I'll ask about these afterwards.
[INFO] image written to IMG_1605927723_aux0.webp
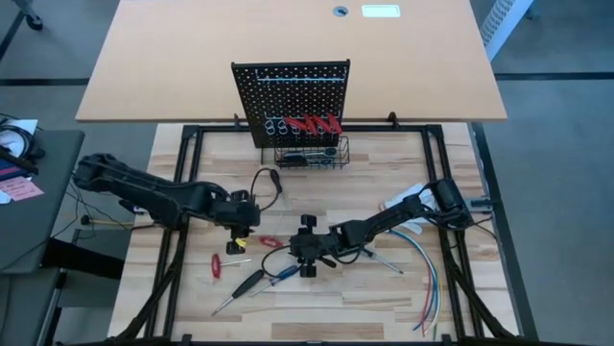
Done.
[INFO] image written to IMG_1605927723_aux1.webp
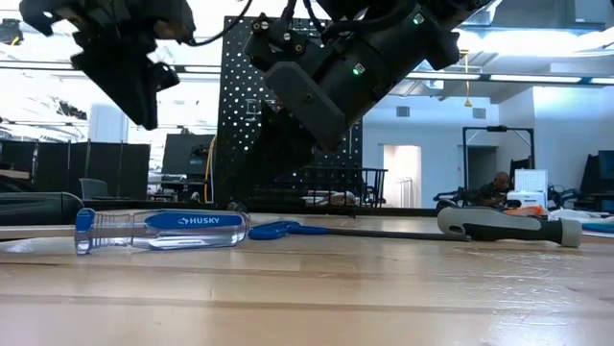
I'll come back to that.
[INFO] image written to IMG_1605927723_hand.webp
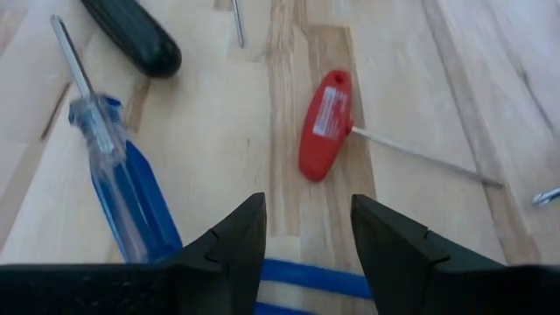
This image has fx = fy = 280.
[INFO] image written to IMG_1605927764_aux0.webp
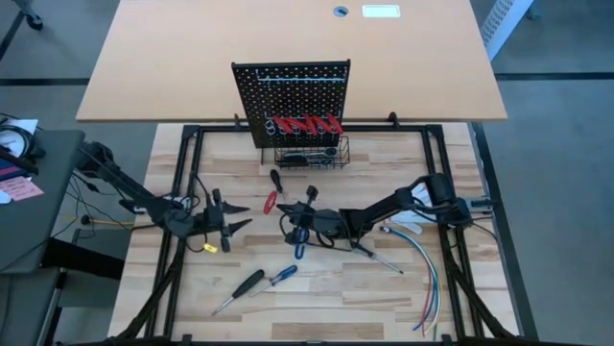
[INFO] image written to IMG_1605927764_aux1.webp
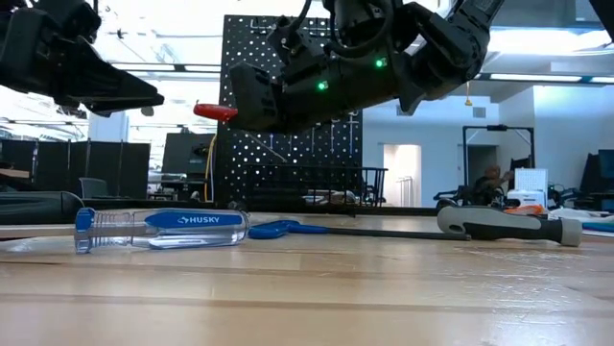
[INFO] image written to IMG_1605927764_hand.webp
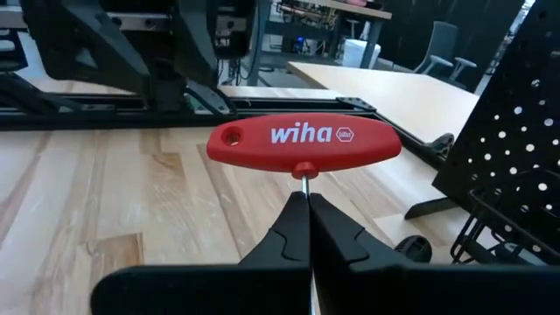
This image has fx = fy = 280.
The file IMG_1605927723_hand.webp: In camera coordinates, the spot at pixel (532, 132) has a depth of 19 cm.
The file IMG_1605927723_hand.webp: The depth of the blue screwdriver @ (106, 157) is 13 cm.
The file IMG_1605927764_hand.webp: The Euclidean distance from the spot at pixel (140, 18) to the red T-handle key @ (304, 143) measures 15 cm.
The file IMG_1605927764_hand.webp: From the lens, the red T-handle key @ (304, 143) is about 11 cm away.
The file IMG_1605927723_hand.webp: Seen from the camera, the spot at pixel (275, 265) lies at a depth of 13 cm.
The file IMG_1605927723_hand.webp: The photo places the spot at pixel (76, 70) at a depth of 16 cm.
